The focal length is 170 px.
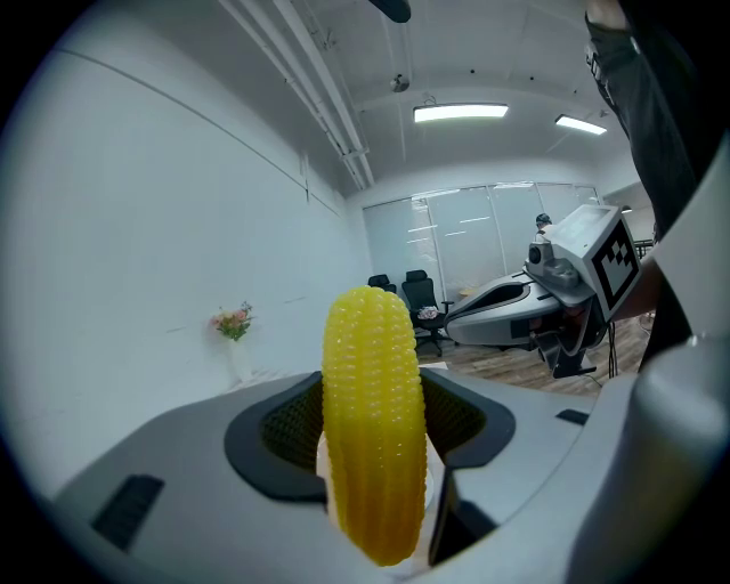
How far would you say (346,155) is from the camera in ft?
5.418

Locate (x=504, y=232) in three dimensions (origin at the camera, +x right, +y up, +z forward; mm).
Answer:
(2147, 902, 2196)

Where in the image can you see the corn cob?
(371,388)

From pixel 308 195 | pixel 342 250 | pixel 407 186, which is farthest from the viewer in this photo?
pixel 407 186

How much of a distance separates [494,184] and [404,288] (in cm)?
227.1

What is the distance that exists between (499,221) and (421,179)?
1.387 m

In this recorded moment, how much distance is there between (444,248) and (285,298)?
7.506 ft

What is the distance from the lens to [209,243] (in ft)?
1.938

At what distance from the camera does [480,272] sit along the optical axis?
7.713 feet

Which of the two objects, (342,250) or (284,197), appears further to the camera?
(342,250)

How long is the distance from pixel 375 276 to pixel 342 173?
6.092 feet

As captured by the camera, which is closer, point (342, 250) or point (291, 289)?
point (291, 289)

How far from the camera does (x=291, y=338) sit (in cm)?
106.8

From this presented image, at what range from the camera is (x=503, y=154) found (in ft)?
6.623

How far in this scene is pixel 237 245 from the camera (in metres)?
0.748

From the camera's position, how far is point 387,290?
96.89 inches

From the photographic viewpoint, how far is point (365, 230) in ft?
8.652

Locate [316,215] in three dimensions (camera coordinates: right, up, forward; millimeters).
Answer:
(-508, 761, 1632)
